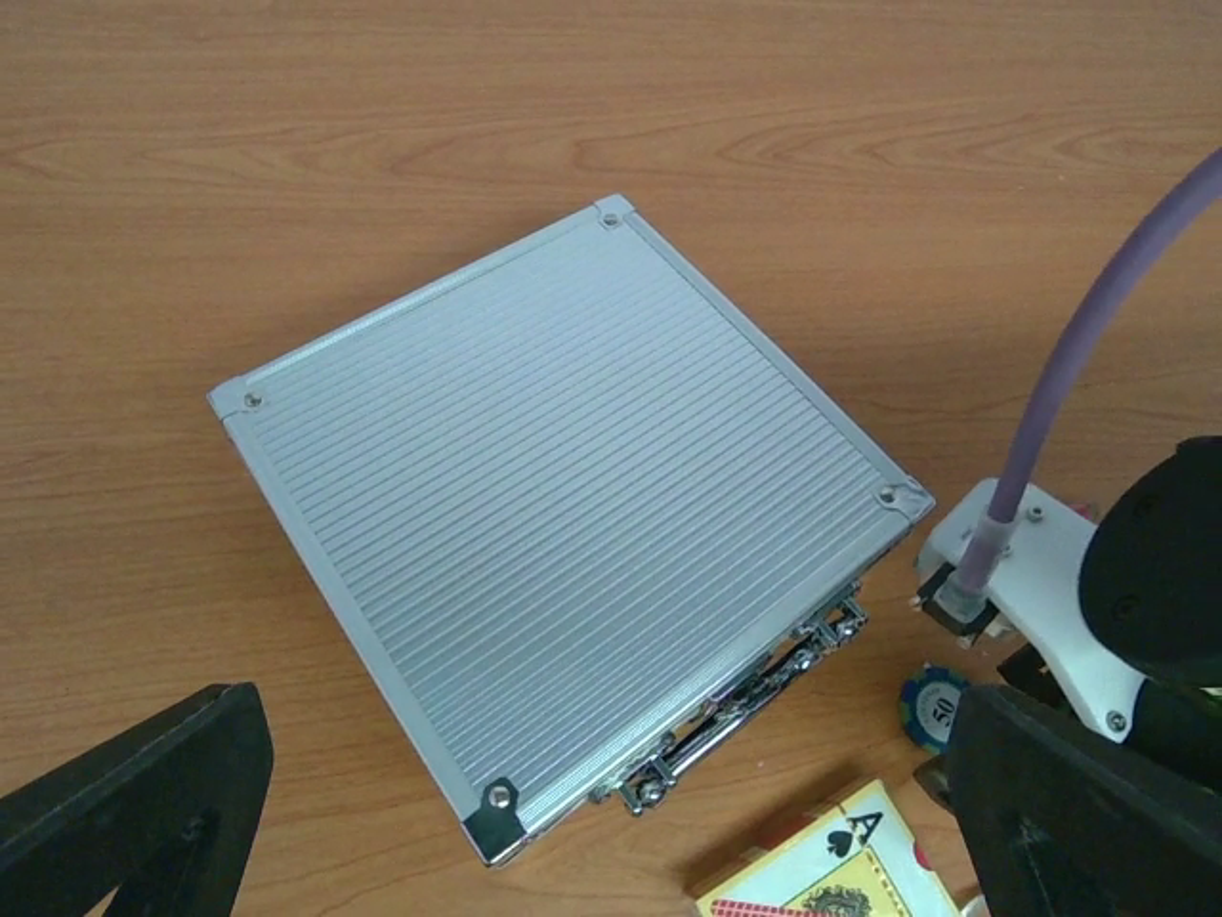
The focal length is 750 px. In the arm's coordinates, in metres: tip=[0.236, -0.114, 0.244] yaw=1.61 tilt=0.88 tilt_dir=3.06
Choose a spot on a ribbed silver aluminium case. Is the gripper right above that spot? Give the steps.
Ribbed silver aluminium case: pixel (562, 491)
Going straight down, the gripper lands at: (541, 777)
Gap right in the picture ≈ 0.005 m
Gap up in the picture ≈ 0.098 m
Picture right, in the arm's axes = (cos(yaw), sin(yaw)) = (cos(1.61), sin(1.61)) = (-0.039, 0.999)
Picture up, in the arm's axes = (-sin(yaw), cos(yaw)) = (-0.999, -0.039)
Move = gap right × picture right + gap up × picture up = 0.005 × (-0.039, 0.999) + 0.098 × (-0.999, -0.039) = (-0.098, 0.001) m
New position = tip + move = (0.236, -0.114) + (-0.098, 0.001) = (0.138, -0.113) m
Length of the move = √((-0.098)² + 0.001²) = 0.098 m
Lined up (within 0.02 m)? 0.098 ≥ 0.02, so no
